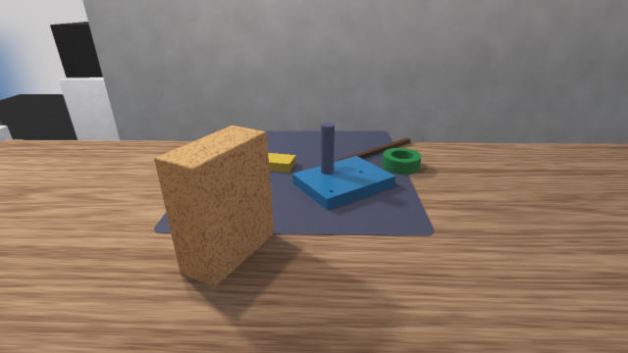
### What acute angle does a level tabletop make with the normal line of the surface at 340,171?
90°

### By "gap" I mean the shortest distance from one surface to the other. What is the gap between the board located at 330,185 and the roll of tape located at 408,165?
2.4 centimeters

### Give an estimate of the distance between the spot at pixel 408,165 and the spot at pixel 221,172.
29.3 centimeters

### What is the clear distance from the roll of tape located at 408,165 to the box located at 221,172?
21.0 centimeters

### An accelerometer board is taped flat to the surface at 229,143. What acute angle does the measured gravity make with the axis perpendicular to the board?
1°

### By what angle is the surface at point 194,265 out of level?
90°

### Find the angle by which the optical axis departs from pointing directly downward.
64°

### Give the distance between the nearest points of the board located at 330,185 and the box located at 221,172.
7.3 centimeters

